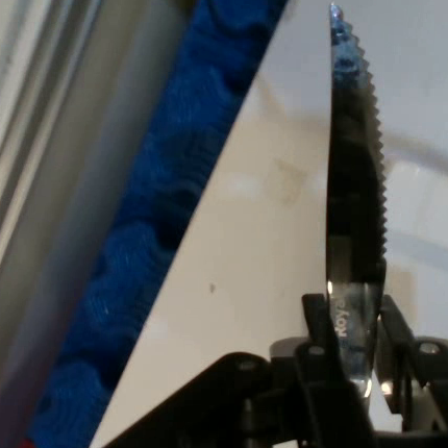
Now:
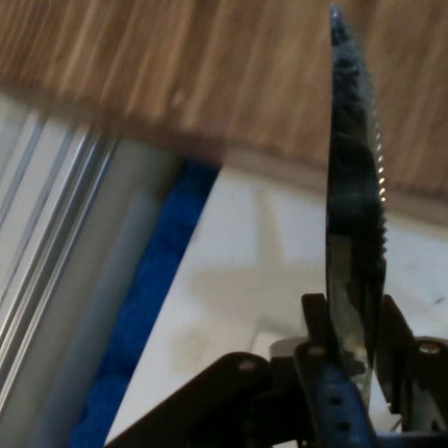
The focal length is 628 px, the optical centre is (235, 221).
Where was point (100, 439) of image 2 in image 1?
[123, 296]
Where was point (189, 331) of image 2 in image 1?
[268, 161]
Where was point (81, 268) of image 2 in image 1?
[88, 90]
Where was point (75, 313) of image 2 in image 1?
[82, 147]
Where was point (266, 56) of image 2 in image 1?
out of view
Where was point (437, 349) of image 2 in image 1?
on the gripper
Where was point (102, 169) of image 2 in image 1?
out of view
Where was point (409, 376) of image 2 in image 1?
on the gripper
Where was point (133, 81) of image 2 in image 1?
out of view
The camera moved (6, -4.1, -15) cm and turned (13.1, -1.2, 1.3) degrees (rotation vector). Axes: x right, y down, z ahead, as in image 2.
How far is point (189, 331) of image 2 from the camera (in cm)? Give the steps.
Same point in image 1: (268, 161)
Lens distortion: small
With the camera's turn undone = (268, 161) rotated by (-13.1, 1.2, -1.3) degrees = (282, 304)
Disparity in x = 282 - 189 = 93 px
Pixels from centre = 282 - 235 = 47 px
Depth = (focal length * move right - pixels from centre * move ahead) / disparity = (628 * 6 - 47 * (-15)) / 93 = (3768 - (-705)) / 93 = 4473 / 93 = 48.1 cm
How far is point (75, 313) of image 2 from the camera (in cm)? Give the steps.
Same point in image 1: (82, 147)
Lens distortion: small
With the camera's turn undone = (82, 147) rotated by (-13.1, 1.2, -1.3) degrees = (96, 295)
Disparity in x = 96 - 75 = 21 px
Pixels from centre = 96 - 235 = -139 px
Depth = (focal length * move right - pixels from centre * move ahead) / disparity = (628 * 6 - (-139) * (-15)) / 21 = (3768 - 2085) / 21 = 1683 / 21 = 80.1 cm
